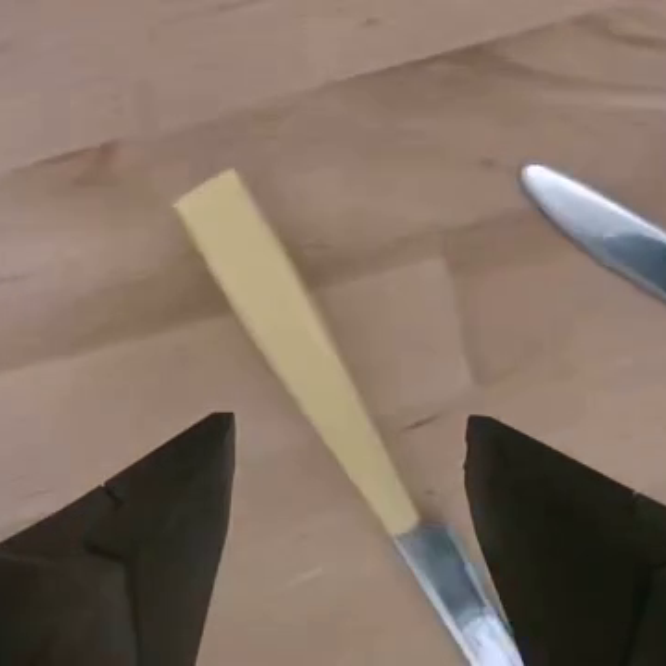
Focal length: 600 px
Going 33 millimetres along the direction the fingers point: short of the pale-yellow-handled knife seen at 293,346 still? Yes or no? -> yes
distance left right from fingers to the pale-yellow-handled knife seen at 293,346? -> 0.5 inches left
